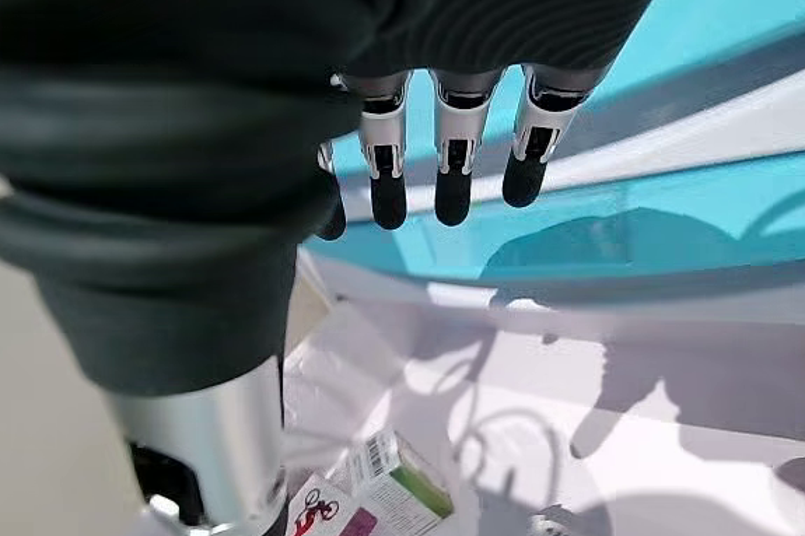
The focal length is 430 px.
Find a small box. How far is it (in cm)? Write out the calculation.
Position in the image: (410, 507)
Edge pixels: (372, 510), (423, 459)
Size in pixels = sqrt((423 - 372)^2 + (510 - 459)^2) = 72 px
True size: about 5.2 cm
Distance from the camera = focal length * true size / size in pixels = 430 * 5.2 / 72 = 31.1 cm
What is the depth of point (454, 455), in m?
0.320
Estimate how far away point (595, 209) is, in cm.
18.2
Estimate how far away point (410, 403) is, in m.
0.380
